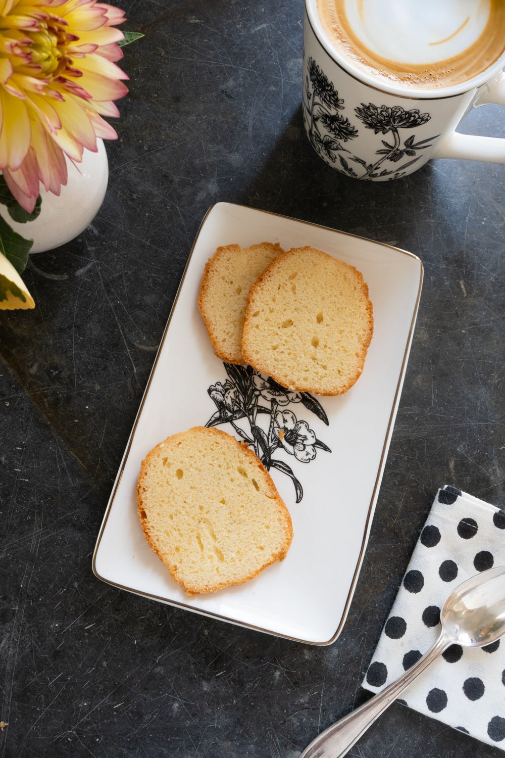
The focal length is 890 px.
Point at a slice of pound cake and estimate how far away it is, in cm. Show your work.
Position in the image: (211, 510)
Endpoints: (166, 440), (252, 577)
Apparent span = √((252 − 166)² + (577 − 440)²) = 162 px
True span ≈ 8.3 cm
Depth = focal length × true span / apparent span = 890 × 8.3 / 162 = 45.6 cm
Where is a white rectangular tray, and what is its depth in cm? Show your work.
Position in the image: (322, 481)
Endpoints: (235, 621), (322, 227)
Apparent span = √((322 − 235)² + (621 − 227)²) = 403 px
True span ≈ 21.2 cm
Depth = focal length × true span / apparent span = 890 × 21.2 / 403 = 46.8 cm
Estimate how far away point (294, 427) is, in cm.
47.1
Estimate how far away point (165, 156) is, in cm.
49.0
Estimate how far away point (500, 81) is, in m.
0.402
